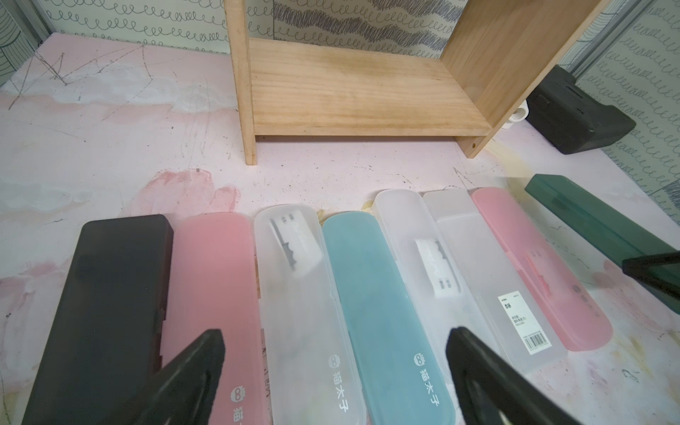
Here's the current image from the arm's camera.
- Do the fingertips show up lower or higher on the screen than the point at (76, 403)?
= higher
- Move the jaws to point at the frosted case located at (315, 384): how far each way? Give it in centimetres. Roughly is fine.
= 2 to the left / 13 down
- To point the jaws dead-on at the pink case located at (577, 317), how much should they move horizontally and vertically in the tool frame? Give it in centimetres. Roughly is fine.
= 29 to the right / 15 down
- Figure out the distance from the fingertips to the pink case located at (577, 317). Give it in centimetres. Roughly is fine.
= 36
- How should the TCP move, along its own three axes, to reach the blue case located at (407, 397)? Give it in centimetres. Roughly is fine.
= 6 to the right / 14 down / 5 forward
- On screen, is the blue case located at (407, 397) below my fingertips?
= yes
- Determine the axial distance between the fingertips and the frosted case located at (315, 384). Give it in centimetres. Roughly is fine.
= 5
